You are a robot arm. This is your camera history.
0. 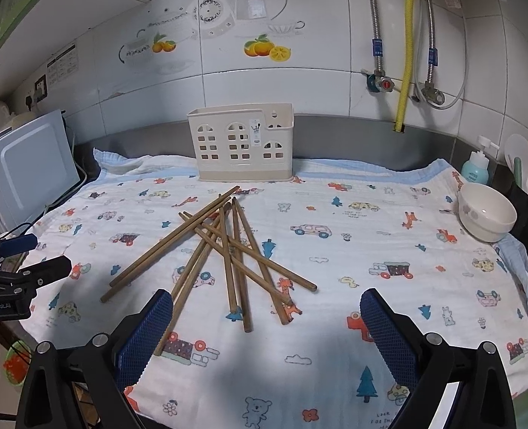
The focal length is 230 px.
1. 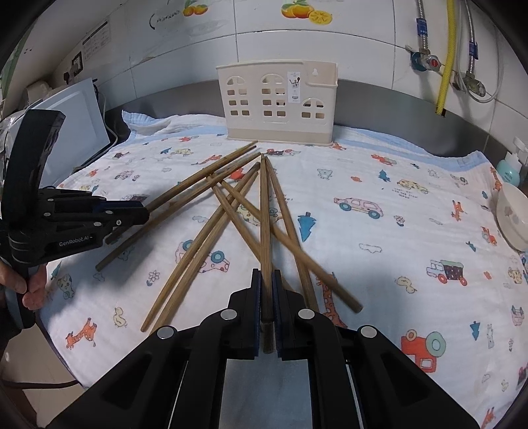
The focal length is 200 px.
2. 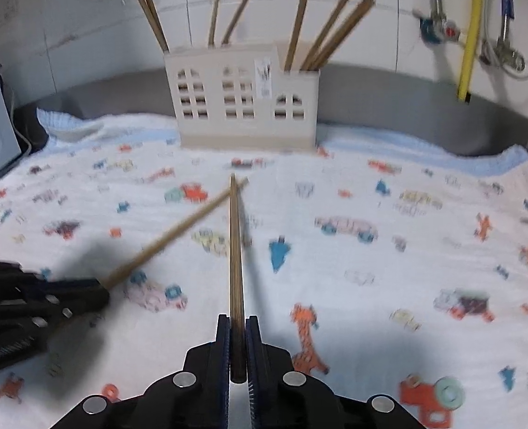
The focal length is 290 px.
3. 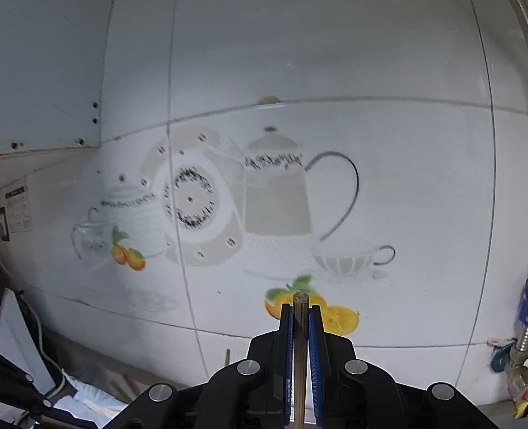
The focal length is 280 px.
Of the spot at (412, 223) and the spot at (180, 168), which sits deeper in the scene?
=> spot at (180, 168)
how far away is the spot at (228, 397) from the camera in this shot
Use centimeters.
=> 6.0
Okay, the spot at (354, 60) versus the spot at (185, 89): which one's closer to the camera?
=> spot at (354, 60)
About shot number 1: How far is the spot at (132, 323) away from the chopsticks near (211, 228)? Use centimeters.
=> 11.5
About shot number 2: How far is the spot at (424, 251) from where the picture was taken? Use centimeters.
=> 22.1
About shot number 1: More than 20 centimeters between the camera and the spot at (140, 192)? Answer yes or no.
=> yes
